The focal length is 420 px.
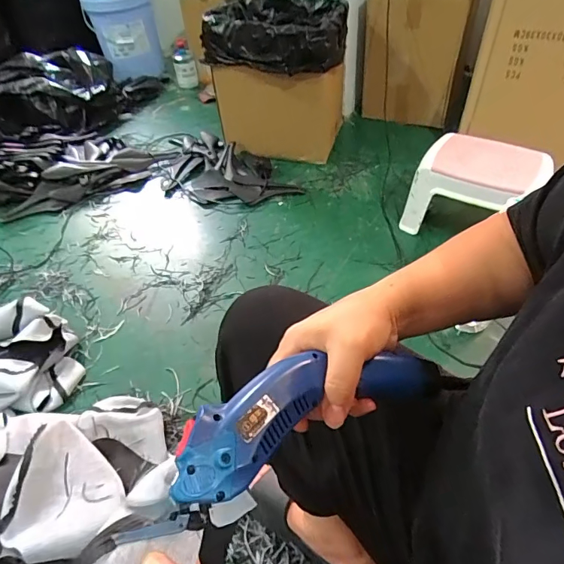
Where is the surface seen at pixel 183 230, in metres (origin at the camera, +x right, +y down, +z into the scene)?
(-0.288, -0.151, 1.224)

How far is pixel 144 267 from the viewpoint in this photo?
44.50 inches

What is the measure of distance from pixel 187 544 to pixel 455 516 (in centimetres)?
19.1

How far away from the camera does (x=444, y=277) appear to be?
35.3cm

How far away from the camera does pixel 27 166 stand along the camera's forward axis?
4.308ft

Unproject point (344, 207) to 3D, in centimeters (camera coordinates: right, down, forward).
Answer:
(18.6, -22.0, 124.1)

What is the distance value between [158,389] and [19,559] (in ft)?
1.124

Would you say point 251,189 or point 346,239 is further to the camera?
point 251,189

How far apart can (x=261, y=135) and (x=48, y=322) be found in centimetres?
84.3

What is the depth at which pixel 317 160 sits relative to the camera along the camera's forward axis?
149.5cm

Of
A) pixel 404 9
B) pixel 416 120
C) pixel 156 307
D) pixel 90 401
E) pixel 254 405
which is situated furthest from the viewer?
pixel 416 120

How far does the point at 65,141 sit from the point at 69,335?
2.807ft

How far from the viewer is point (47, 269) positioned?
1.145 m

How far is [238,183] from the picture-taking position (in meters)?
1.335

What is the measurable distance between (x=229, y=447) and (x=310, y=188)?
1.151 metres

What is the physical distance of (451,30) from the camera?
132.0cm

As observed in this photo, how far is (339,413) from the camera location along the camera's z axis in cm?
29.5

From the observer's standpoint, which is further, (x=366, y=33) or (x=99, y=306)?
(x=366, y=33)

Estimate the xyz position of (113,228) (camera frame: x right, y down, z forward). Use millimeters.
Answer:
(-499, -158, 1244)

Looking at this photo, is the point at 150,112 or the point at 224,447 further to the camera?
the point at 150,112

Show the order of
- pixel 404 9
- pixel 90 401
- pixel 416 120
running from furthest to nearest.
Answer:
pixel 416 120, pixel 404 9, pixel 90 401

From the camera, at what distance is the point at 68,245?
1.202 metres

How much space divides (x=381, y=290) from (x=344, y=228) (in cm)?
86.4
